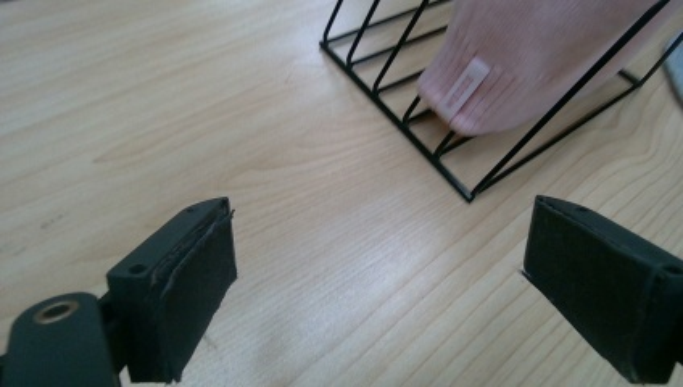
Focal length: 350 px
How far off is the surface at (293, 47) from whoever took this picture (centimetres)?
26.2 cm

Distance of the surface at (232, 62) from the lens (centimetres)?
24.9 cm

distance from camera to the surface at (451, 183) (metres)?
0.206 m

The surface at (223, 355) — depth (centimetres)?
15.3 cm

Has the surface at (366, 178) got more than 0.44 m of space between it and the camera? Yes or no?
no

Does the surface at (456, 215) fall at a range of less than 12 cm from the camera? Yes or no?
no

